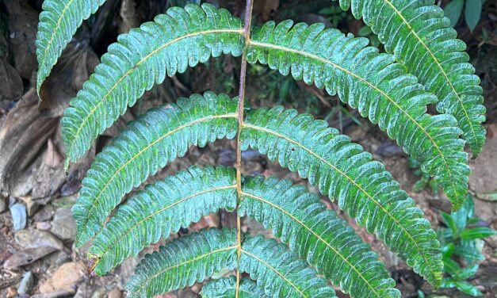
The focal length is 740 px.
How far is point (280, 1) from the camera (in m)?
0.671
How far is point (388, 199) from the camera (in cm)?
43.2
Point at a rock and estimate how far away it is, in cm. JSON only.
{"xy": [26, 257], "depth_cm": 62.0}
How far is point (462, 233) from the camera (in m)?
0.622
